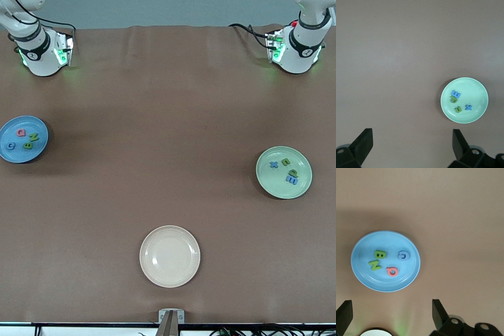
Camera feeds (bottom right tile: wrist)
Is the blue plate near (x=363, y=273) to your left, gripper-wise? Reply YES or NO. YES.
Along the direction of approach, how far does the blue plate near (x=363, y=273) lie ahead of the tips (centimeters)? 25.2 centimeters.
